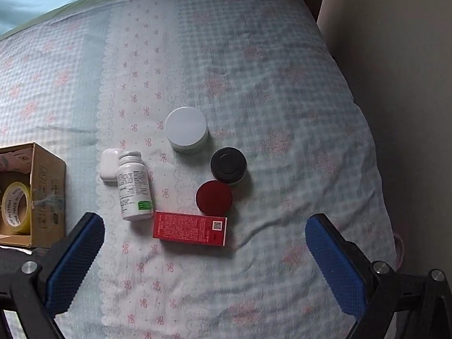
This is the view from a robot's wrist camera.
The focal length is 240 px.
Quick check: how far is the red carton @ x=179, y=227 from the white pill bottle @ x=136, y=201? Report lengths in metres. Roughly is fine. Close to 0.07 metres.
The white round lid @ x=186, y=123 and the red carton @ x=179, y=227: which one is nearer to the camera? The red carton is the nearer one.
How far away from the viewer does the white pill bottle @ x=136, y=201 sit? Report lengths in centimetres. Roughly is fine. 32 centimetres from the camera.
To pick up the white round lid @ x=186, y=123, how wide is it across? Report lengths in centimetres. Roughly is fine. About 6 centimetres, judging by the image.
